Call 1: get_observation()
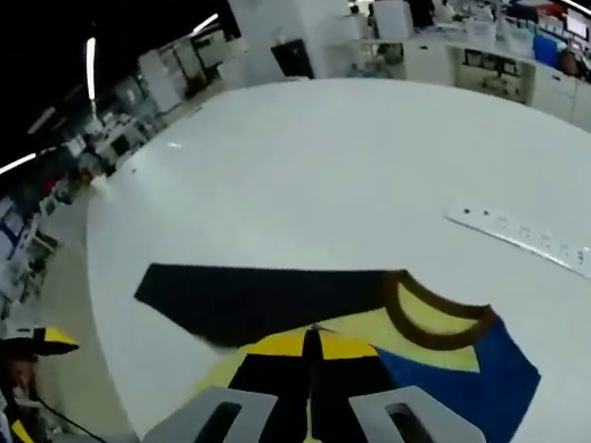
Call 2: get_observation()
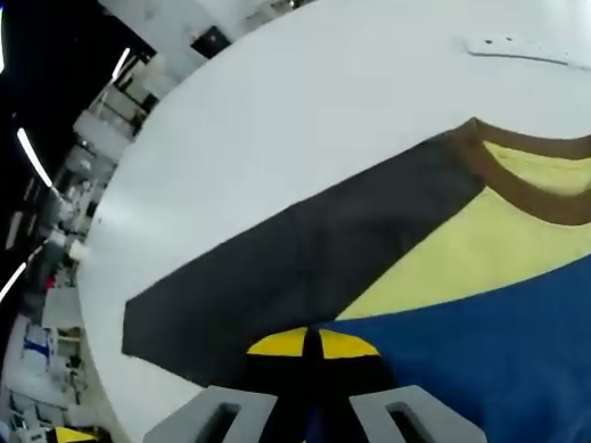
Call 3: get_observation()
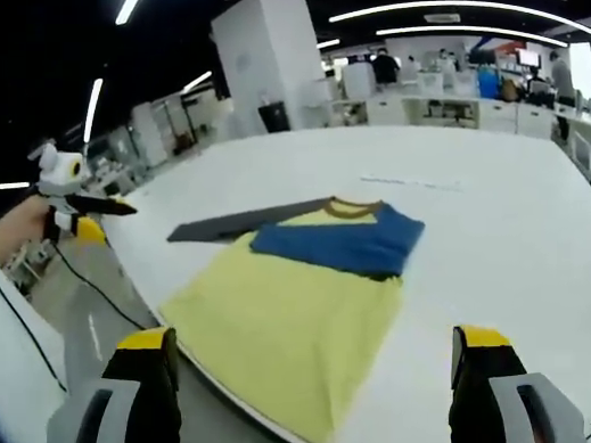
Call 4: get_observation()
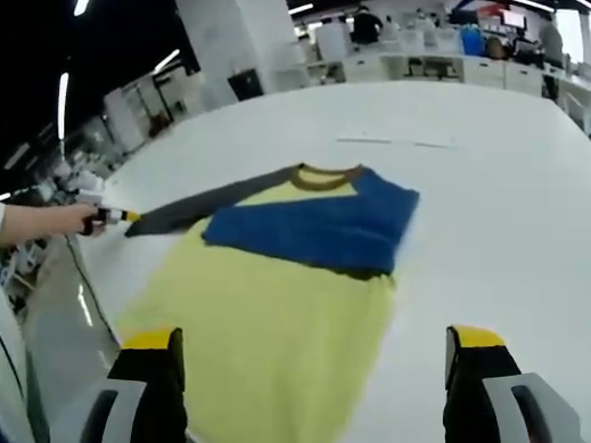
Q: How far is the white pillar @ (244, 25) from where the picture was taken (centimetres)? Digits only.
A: 206.8
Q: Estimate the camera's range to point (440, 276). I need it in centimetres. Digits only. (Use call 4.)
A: 21.4
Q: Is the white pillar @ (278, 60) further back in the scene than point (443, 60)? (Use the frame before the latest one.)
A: no
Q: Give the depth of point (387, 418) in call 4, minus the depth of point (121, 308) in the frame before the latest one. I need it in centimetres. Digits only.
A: -28.8
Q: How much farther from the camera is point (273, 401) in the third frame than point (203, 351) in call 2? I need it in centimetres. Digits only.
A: 4.5
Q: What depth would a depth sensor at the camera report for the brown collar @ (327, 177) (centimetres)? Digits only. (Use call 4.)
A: 40.6
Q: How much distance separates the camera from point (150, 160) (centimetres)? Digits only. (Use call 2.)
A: 56.9
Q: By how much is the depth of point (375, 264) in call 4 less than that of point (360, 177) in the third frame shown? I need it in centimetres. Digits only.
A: 39.6
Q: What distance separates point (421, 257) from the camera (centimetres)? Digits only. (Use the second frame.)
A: 11.5
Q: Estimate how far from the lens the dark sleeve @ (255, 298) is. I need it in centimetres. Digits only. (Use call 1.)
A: 31.8
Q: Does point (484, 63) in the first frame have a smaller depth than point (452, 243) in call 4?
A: no
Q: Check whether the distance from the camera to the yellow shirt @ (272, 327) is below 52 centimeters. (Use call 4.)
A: yes
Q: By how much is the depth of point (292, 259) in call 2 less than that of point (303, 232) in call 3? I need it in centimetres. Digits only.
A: 32.1
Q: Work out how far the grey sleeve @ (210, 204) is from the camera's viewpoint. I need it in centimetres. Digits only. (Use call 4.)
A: 46.8
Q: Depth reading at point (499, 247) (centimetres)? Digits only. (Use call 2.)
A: 9.1
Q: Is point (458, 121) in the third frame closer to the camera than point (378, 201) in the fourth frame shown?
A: no
